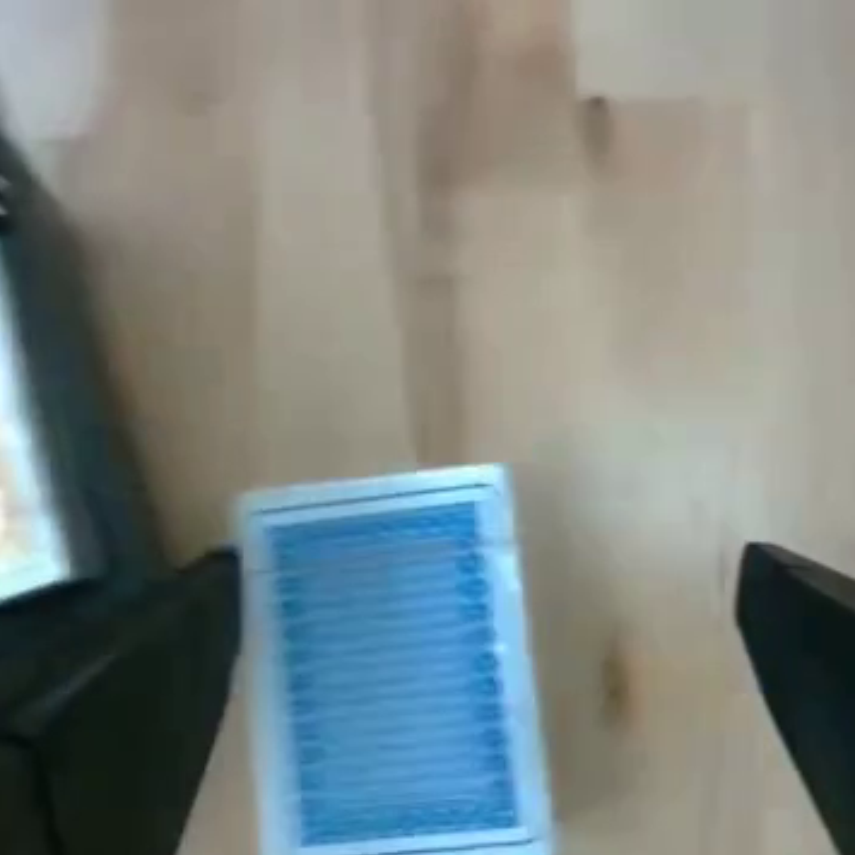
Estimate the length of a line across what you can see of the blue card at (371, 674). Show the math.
Physical span ≈ 6.5 cm
Edges: (249, 685), (530, 662)
Apparent span = √((530 - 249)² + (685 - 662)²) = 282 px
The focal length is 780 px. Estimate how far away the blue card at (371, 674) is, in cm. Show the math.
Distance = focal length · physical span / apparent span = 780 · 6.5 / 282 = 18.0 cm
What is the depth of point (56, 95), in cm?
21.9
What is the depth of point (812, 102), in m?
0.203
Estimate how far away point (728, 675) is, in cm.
19.0
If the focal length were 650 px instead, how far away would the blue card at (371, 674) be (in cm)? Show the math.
Distance = focal length · physical span / apparent span = 650 · 6.5 / 282 = 15.0 cm
